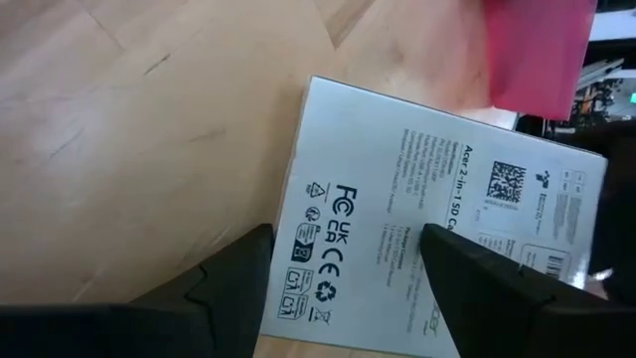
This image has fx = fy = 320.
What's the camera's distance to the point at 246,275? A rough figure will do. about 8 centimeters
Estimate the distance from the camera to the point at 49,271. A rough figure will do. about 7 centimeters
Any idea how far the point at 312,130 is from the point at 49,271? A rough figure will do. about 7 centimeters
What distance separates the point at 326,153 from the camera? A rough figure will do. about 10 centimeters
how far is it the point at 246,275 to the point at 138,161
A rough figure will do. about 4 centimeters
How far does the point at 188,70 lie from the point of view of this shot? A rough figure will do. about 9 centimeters
